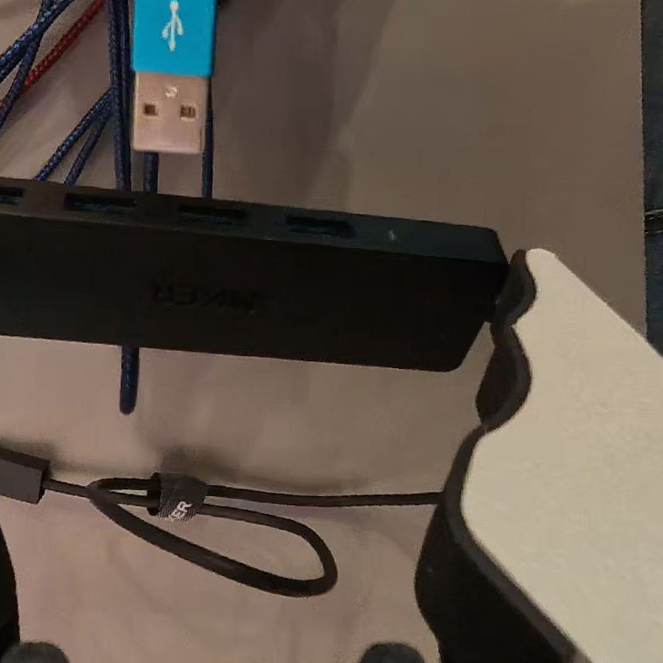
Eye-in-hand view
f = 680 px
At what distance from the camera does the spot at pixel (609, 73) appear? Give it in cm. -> 27.0 centimeters
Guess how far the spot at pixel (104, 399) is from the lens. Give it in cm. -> 24.8 centimeters
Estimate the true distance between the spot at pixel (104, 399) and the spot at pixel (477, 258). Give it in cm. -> 16.7 centimeters
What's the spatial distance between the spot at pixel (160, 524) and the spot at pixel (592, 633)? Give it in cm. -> 22.2 centimeters
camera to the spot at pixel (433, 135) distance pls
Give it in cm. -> 25.9 centimeters
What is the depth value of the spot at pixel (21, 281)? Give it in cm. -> 11.9 centimeters
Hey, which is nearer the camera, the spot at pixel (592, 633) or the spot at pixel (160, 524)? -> The spot at pixel (592, 633)
